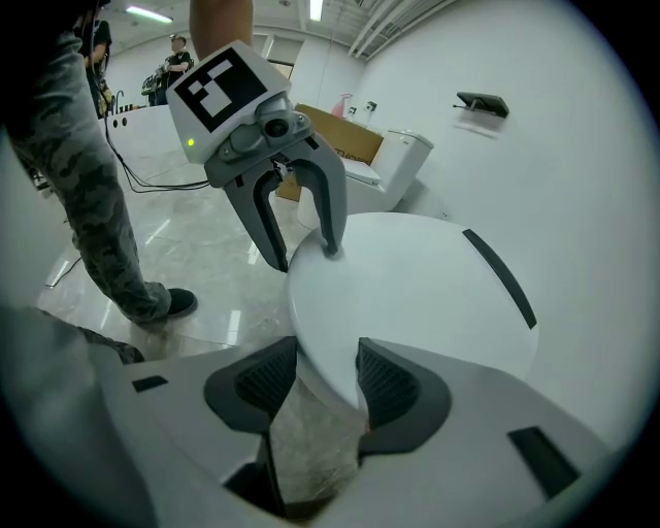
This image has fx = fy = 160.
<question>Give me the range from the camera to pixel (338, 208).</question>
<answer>140 mm</answer>
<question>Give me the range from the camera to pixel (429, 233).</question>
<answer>244 mm</answer>
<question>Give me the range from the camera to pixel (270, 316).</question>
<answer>559 mm</answer>
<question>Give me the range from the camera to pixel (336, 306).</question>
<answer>122 mm</answer>
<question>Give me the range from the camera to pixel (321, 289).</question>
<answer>131 mm</answer>
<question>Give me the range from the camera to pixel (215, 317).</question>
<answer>479 mm</answer>
